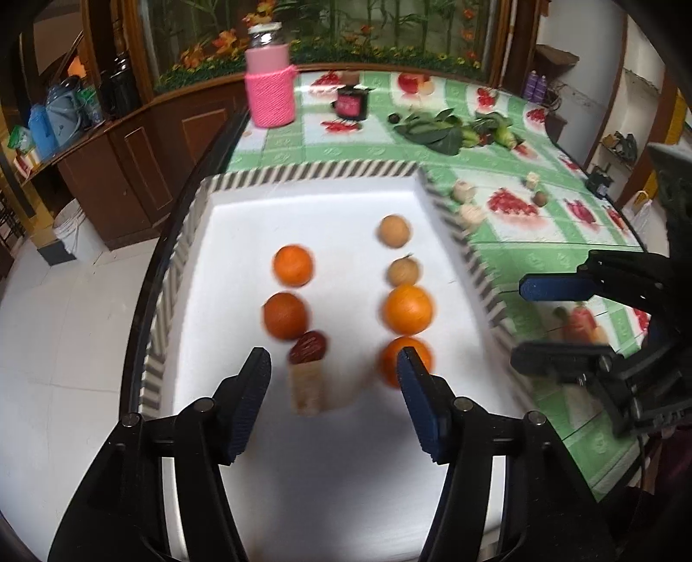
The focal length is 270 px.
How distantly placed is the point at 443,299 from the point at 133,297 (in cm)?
139.3

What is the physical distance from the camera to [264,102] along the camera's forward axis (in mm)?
342

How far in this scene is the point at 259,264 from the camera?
0.212 meters

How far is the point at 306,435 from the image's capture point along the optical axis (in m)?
0.139

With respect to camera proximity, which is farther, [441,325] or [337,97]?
[337,97]

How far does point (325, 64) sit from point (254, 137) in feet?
2.980

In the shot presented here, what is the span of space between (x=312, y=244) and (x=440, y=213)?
0.117 m

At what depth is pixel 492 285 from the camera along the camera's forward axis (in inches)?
6.19

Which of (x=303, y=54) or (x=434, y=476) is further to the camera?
(x=303, y=54)

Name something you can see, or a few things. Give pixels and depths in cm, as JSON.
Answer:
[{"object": "red date", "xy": [308, 347], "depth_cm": 15.7}, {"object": "green tablecloth", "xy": [510, 255], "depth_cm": 22.7}, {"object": "white tray", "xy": [225, 242], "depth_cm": 22.7}]

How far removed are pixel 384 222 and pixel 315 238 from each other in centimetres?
6.1

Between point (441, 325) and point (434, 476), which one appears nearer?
point (434, 476)

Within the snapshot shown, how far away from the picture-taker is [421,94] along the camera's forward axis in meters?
0.471

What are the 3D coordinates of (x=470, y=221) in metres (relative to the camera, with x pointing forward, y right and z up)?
(0.228, 0.133, 0.060)

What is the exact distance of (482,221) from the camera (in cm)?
23.0

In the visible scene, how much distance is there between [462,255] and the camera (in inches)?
7.57

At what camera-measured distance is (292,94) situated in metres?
0.355

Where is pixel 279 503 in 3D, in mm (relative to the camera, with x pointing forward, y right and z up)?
(113, -31, -127)
